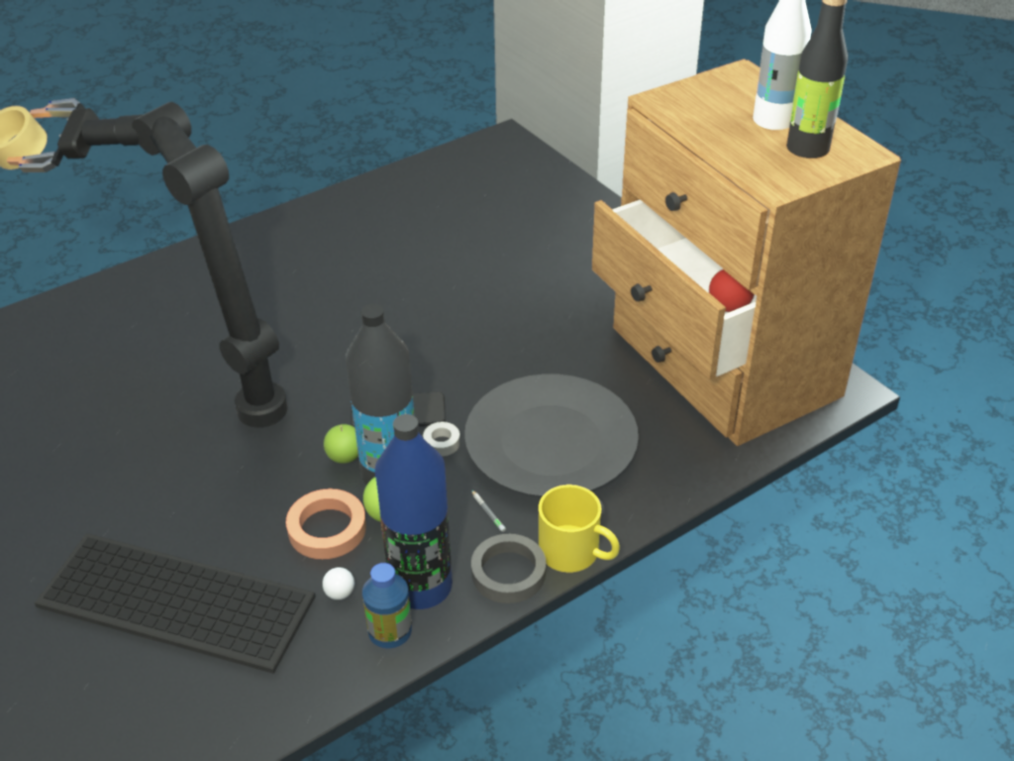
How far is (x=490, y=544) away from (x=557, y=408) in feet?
1.030

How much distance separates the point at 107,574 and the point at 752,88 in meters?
1.163

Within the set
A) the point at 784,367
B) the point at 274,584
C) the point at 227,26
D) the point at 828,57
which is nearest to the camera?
the point at 828,57

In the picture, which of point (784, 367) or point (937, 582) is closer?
point (784, 367)

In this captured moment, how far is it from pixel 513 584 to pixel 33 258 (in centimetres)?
242.0

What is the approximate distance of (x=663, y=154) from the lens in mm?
1746

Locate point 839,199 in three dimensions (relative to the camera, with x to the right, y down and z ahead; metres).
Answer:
(0.448, -0.244, 1.640)

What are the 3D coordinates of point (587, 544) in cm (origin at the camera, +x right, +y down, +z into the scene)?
(11.1, 22.5, 166.9)

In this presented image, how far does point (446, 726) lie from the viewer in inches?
93.54

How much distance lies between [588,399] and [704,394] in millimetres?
185

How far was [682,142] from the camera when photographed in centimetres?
171.5

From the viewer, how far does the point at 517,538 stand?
5.619 feet

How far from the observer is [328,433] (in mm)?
1840

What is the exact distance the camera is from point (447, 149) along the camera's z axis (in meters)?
2.525

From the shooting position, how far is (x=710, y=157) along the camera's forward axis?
5.486 ft

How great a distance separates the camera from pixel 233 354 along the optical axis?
182.8 cm

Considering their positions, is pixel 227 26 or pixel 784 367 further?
pixel 227 26

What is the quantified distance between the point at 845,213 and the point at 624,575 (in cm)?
119.7

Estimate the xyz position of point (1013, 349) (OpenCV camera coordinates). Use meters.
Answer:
(1.327, -0.082, 3.186)

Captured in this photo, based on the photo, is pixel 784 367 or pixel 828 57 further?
pixel 784 367

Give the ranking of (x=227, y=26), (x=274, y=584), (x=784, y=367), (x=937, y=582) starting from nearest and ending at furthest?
1. (x=274, y=584)
2. (x=784, y=367)
3. (x=937, y=582)
4. (x=227, y=26)

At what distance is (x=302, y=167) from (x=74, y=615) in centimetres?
244.6

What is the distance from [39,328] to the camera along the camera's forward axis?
2.107 m
